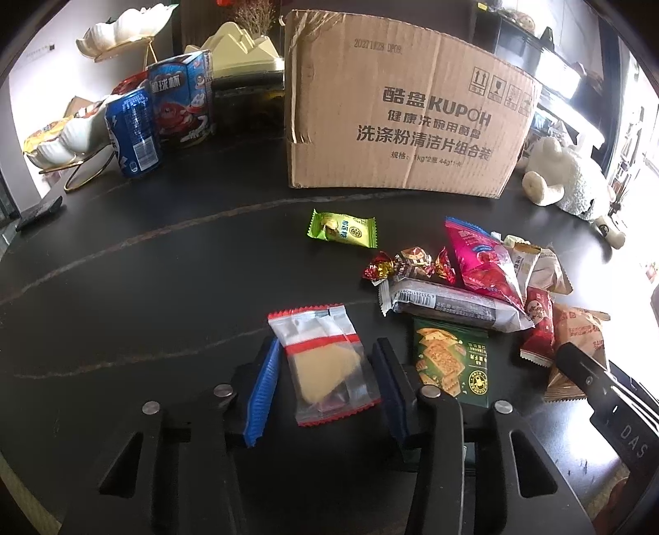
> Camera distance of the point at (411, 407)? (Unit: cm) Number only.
7.0
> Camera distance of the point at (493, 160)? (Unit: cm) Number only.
18.6
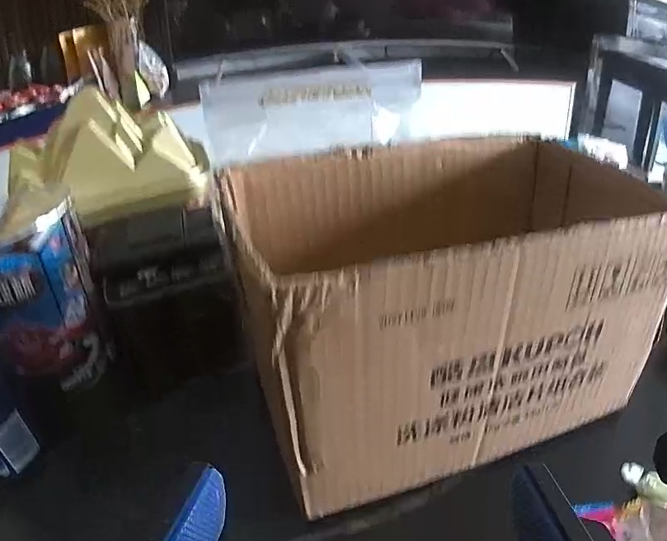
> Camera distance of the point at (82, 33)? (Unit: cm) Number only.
127.0
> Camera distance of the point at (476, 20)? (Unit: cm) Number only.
151.7
